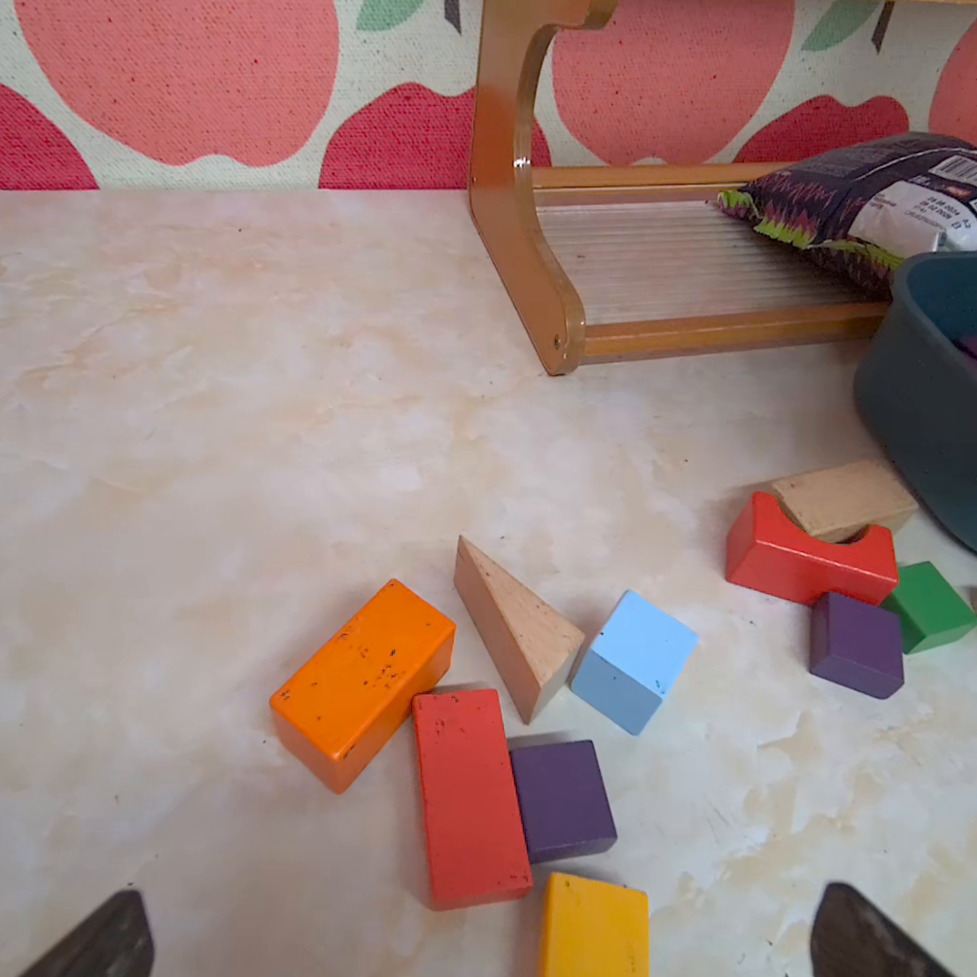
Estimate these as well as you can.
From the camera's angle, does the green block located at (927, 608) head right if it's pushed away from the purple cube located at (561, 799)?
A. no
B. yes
B
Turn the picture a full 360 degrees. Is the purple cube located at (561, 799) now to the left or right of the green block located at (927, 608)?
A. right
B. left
B
